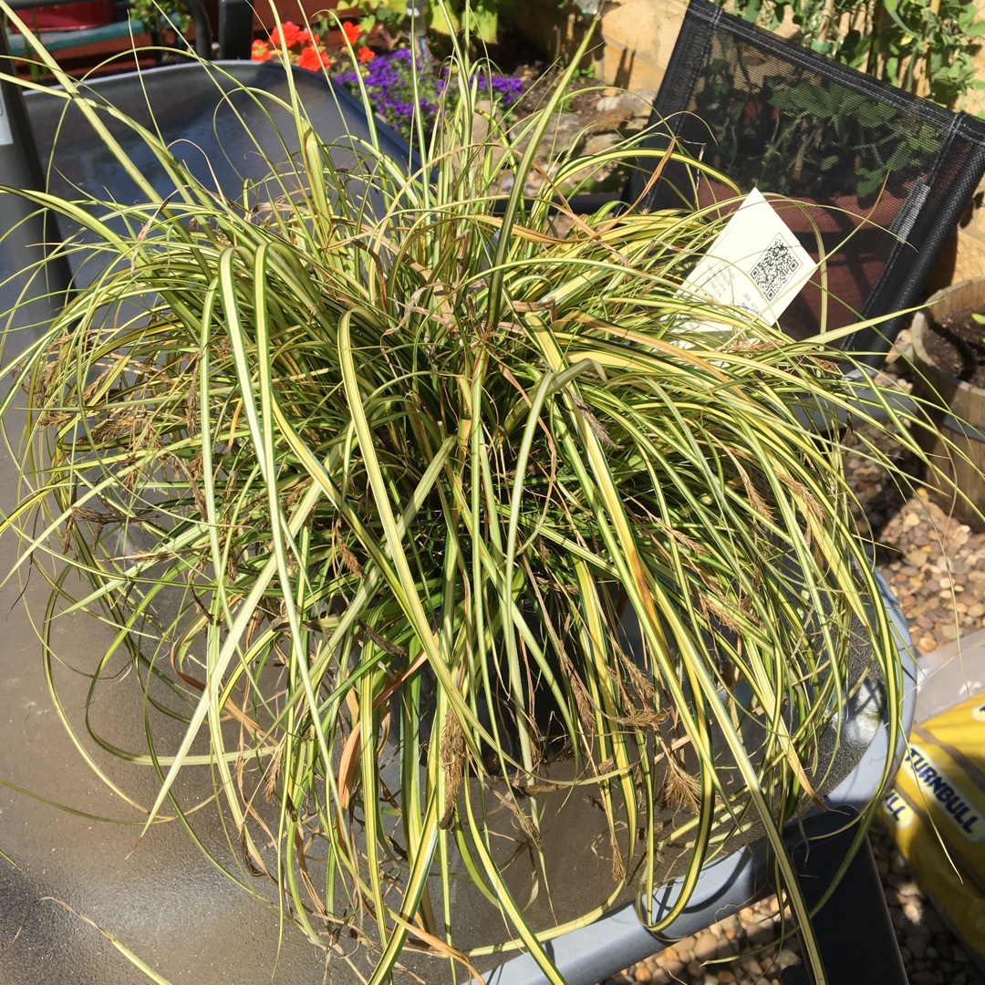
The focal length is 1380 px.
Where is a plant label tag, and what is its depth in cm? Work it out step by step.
Position in the image: (751, 265)
Endpoints: (696, 328), (786, 225)
Size in the image = √((786 − 696)² + (328 − 225)²) = 137 px
True size ≈ 8.5 cm
Distance = focal length × true size ÷ size in the image = 1380 × 8.5 ÷ 137 = 85.6 cm
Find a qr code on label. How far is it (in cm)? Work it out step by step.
Position in the image: (774, 268)
Endpoints: (762, 295), (785, 243)
Size in the image = √((785 − 762)² + (295 − 243)²) = 57 px
True size ≈ 3.5 cm
Distance = focal length × true size ÷ size in the image = 1380 × 3.5 ÷ 57 = 84.7 cm
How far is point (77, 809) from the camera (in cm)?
78.6
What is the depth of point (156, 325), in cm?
79.2
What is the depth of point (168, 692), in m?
0.838
